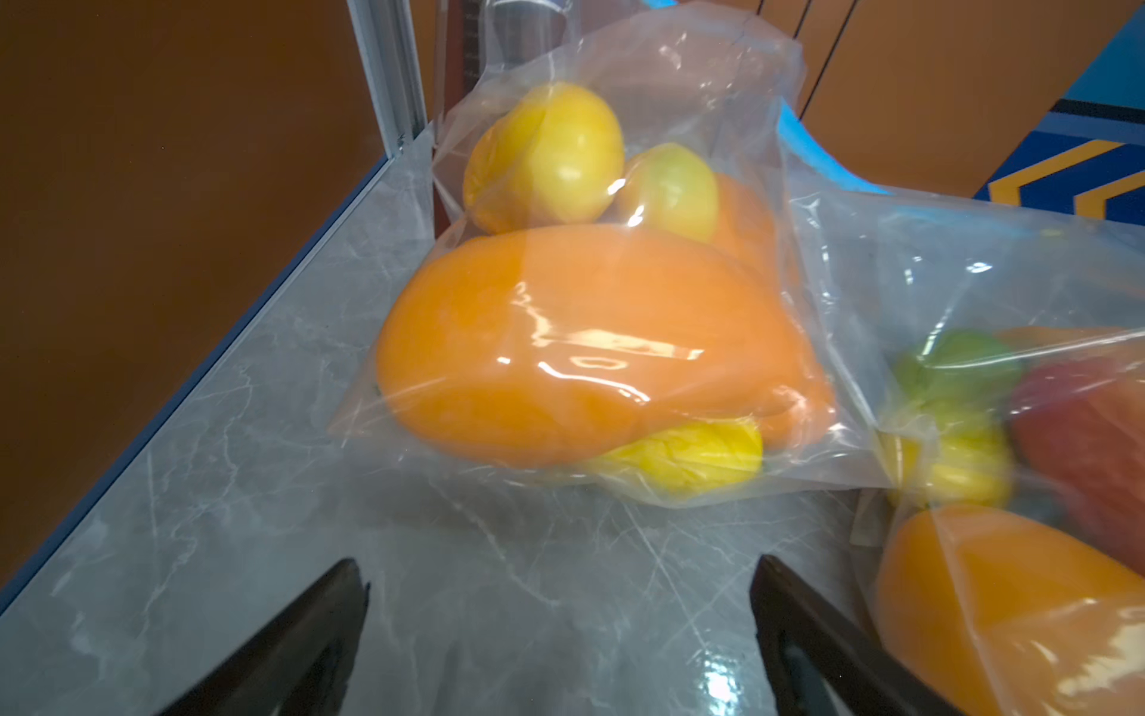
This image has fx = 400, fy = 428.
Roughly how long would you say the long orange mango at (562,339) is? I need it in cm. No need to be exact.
around 13 cm
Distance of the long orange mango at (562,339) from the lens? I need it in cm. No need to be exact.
around 11 cm
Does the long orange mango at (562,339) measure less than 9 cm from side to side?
yes
